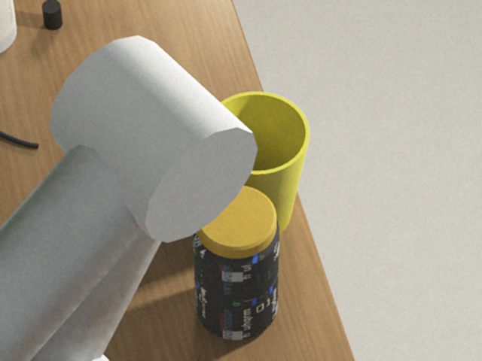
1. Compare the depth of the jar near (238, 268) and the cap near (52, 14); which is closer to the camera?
The jar
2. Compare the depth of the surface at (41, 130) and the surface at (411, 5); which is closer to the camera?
The surface at (41, 130)
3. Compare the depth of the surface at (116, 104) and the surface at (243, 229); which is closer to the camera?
The surface at (116, 104)
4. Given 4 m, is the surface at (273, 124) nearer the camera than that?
Yes
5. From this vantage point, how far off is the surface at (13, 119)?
1.69 m
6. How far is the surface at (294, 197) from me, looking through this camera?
1.59 m
